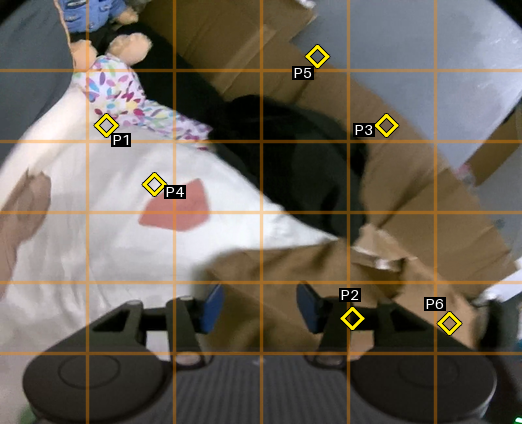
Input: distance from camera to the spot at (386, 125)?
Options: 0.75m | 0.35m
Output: 0.35m
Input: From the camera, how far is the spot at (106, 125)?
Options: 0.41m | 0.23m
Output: 0.23m
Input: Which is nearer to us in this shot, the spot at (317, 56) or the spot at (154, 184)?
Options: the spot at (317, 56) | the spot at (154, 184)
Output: the spot at (154, 184)
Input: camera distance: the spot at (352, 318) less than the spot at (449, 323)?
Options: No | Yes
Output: Yes
